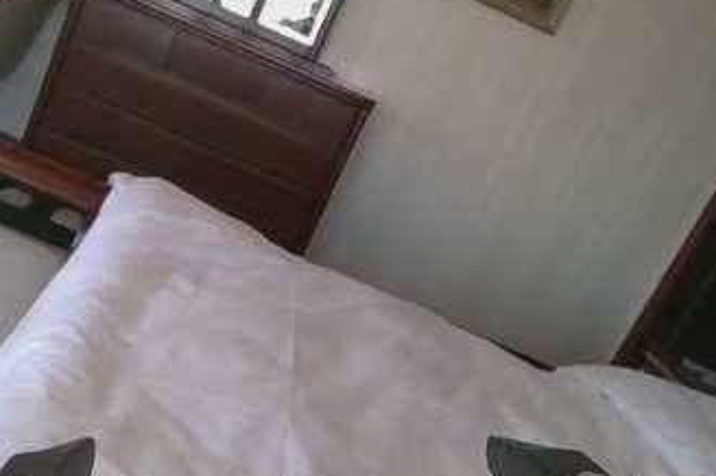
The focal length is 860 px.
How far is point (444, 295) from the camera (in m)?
3.844
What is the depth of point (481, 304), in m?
3.853
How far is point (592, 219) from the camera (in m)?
3.734
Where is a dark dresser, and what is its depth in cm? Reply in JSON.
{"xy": [158, 88], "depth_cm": 315.6}
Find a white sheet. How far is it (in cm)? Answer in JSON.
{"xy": [254, 389], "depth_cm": 106.9}
